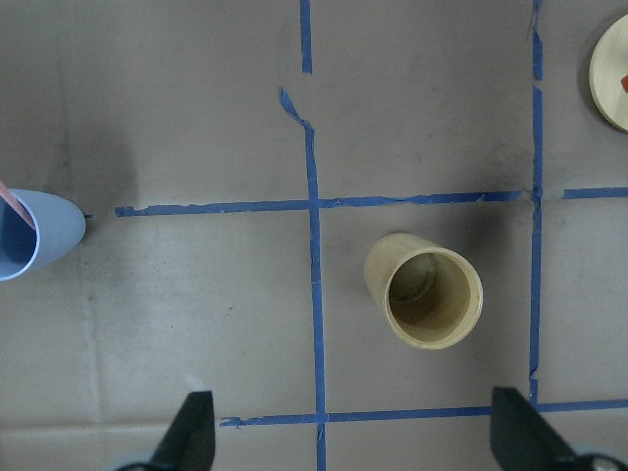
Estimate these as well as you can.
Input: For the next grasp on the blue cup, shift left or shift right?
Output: left
